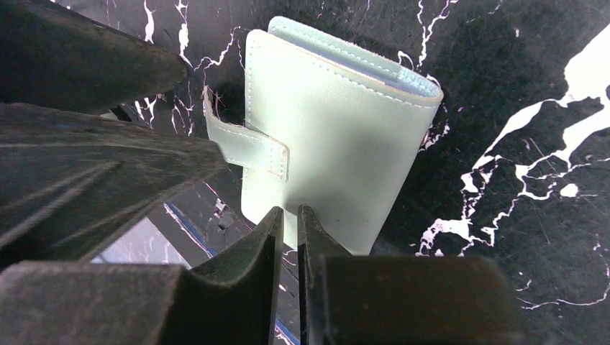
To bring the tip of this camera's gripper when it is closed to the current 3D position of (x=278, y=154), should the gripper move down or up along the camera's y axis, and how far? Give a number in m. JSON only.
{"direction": "up", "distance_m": 0.027}

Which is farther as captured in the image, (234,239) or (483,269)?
(234,239)

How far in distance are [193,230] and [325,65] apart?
0.215 m

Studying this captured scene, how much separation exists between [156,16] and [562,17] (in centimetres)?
19.5

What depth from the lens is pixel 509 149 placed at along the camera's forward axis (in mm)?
102

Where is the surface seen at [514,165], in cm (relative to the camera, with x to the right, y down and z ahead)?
(6.9, -0.3, 10.3)

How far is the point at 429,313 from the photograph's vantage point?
3.0 cm

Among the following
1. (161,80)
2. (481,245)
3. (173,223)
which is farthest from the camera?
(173,223)

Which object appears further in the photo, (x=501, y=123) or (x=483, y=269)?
(x=501, y=123)

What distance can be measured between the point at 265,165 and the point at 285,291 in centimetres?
11.7

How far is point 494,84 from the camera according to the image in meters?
0.097

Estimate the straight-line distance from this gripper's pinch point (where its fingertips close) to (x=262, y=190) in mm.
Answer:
23

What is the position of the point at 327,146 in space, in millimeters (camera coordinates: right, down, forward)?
(9, -12, 128)

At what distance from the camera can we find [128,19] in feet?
0.667

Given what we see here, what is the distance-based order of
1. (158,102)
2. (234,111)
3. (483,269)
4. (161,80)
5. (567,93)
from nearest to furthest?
1. (483,269)
2. (567,93)
3. (161,80)
4. (234,111)
5. (158,102)

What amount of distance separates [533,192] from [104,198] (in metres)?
0.141

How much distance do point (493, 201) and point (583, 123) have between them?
0.035m

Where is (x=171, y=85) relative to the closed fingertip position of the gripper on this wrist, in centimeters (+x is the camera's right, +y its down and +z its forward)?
(-6.0, -6.3, 0.8)

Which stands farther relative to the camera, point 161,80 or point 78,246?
point 161,80

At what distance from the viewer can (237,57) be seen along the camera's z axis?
0.159 meters

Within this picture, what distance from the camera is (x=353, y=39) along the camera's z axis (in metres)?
0.118

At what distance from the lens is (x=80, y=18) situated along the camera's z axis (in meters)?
0.127

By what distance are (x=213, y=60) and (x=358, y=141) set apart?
0.331 ft

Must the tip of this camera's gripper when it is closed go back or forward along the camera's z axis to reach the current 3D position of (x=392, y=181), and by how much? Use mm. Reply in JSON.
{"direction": "back", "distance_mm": 29}

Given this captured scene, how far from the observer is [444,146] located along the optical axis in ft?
0.374

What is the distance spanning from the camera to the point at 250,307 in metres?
0.068

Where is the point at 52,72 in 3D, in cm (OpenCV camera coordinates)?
(-10.6, -4.4, 13.0)
